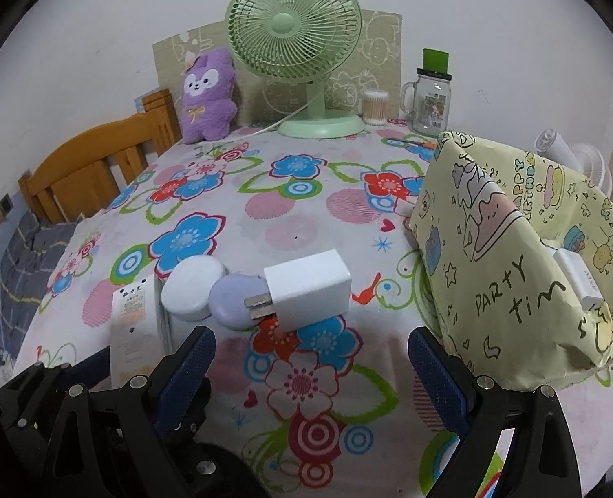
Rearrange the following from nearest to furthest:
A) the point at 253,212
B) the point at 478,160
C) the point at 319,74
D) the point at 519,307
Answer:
the point at 519,307, the point at 478,160, the point at 253,212, the point at 319,74

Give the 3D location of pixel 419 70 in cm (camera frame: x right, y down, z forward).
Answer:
(21.3, -34.6, 35.5)

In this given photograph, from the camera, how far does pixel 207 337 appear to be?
10.2 centimetres

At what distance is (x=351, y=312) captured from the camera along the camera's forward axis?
15.9 cm

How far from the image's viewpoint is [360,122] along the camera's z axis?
17.44 inches

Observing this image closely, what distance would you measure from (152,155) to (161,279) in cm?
58.8

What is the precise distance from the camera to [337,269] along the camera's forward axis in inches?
5.42

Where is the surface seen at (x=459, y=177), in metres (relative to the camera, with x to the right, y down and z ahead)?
(0.081, -0.039, 0.111)

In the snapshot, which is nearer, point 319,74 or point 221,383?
point 221,383

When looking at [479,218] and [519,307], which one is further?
[479,218]

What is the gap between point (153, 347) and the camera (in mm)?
124

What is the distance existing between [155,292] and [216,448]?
0.114 metres

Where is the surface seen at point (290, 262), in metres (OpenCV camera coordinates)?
(-0.009, 0.008, 0.143)

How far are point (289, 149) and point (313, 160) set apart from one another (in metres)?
0.069

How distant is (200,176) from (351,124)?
0.929 feet

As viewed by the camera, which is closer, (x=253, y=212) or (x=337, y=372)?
(x=337, y=372)

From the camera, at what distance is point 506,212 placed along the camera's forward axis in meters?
0.072

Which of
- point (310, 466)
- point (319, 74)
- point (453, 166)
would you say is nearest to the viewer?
point (310, 466)

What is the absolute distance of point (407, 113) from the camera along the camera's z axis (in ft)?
1.692

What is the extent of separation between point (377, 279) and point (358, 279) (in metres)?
0.014

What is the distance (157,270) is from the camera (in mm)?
200

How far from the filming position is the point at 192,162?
1.286ft

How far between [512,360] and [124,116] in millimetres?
847
